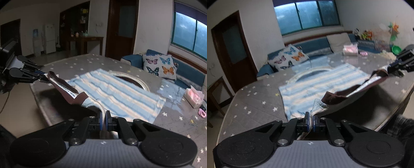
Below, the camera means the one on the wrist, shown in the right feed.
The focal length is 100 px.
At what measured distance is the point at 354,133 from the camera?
6.8 centimetres

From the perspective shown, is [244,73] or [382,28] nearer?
[382,28]

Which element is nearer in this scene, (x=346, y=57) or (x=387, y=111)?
(x=387, y=111)

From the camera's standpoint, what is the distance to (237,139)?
5.0 cm

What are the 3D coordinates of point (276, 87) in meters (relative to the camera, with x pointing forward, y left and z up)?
(0.501, 0.189, 0.016)

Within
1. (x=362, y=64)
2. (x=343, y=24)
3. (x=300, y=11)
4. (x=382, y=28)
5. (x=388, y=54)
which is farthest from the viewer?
(x=343, y=24)

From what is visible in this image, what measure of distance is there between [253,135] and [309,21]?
3106mm

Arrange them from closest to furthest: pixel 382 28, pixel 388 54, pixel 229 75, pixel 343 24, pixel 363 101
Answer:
1. pixel 363 101
2. pixel 388 54
3. pixel 382 28
4. pixel 229 75
5. pixel 343 24

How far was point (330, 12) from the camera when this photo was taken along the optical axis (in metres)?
2.305

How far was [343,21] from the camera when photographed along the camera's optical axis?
2367mm

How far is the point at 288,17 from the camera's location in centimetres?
210.1

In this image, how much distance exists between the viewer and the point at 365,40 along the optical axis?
1847mm

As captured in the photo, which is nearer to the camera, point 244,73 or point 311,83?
point 311,83

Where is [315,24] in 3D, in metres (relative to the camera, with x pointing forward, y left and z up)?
(2.433, -0.126, 2.027)

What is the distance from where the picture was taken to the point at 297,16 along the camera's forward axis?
7.067 feet

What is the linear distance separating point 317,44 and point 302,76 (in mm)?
1690

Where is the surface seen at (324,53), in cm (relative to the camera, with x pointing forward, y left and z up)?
(202.6, -29.1, 82.6)

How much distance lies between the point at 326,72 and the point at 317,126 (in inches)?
17.41

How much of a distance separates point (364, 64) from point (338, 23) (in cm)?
299.9

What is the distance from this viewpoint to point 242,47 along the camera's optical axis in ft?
5.546

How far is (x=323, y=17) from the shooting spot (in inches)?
93.04

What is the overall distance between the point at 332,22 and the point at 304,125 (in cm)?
339.1

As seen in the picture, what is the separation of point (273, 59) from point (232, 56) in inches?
52.38
